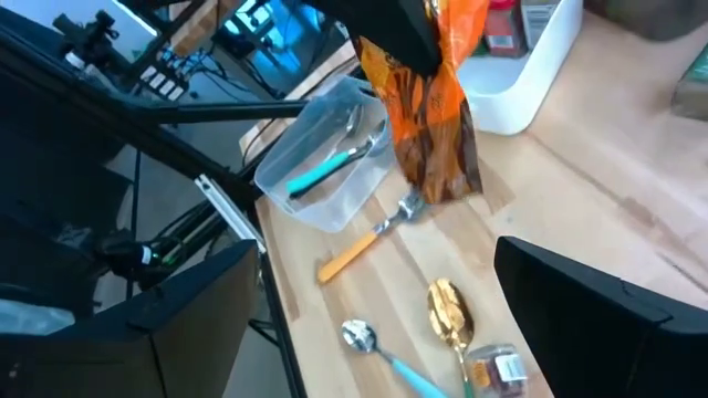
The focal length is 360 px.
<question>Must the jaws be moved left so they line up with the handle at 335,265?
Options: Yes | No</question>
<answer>Yes</answer>
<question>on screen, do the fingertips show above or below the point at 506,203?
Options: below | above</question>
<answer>below</answer>
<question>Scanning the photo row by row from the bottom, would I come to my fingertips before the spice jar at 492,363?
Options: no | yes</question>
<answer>no</answer>
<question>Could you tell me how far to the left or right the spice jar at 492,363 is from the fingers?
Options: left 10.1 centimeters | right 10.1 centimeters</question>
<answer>right 10.1 centimeters</answer>
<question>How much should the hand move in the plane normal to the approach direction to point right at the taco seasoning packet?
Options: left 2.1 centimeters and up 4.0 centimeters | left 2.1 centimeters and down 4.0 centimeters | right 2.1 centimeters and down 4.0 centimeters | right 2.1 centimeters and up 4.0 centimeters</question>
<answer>right 2.1 centimeters and up 4.0 centimeters</answer>
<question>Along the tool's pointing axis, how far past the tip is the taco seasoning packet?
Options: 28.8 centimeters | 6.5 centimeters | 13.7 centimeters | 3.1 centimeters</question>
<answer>6.5 centimeters</answer>
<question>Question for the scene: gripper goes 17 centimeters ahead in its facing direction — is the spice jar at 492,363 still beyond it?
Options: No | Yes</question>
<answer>No</answer>
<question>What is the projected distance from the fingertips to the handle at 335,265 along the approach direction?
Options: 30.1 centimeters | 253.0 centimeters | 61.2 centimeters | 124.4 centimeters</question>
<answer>30.1 centimeters</answer>
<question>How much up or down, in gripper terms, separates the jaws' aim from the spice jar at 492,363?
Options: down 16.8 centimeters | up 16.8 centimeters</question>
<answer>down 16.8 centimeters</answer>
